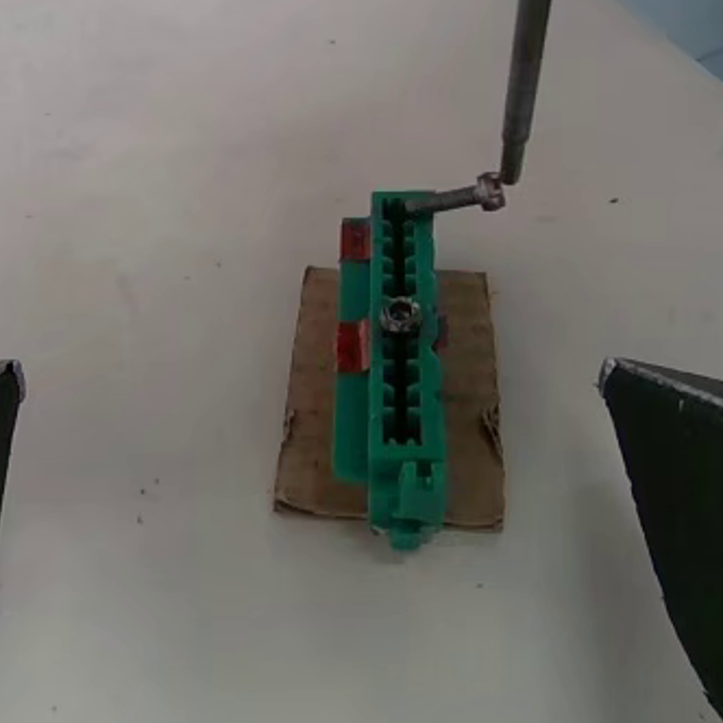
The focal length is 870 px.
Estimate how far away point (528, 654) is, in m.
0.092
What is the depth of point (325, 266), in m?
0.131
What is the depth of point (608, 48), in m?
0.158
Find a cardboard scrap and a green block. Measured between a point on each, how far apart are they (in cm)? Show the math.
Cardboard scrap: at (308, 488), depth ≈ 10.6 cm
Green block: at (390, 430), depth ≈ 10.0 cm
Difference in the image plane ≈ 1.2 cm
Depth difference = 10.6 − 10.0 = 0.6 cm
Straight-line distance = √(difference in the image plane² + depth difference²) = √(1.2² + 0.6²) = 1.3 cm
